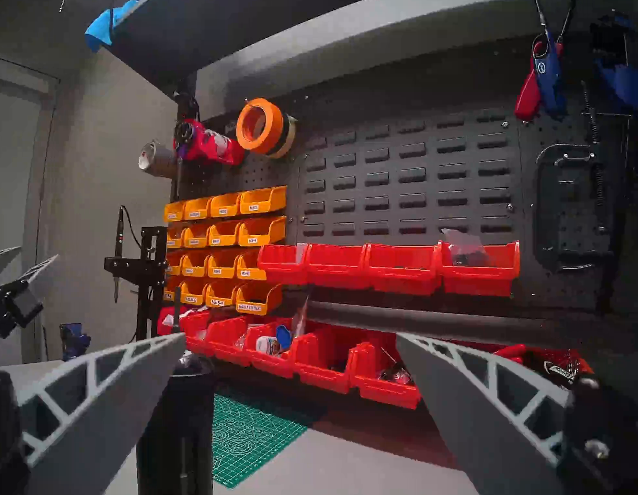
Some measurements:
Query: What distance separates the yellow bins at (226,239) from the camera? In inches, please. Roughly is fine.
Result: I'd say 29in.
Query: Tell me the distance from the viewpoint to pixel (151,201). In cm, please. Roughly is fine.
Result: Around 122cm.
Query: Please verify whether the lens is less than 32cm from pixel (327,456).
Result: no
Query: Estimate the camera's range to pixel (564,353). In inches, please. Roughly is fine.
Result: About 17in from the camera.
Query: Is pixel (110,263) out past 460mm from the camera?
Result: yes
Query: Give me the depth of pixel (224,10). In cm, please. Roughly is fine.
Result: Somewhere near 70cm.
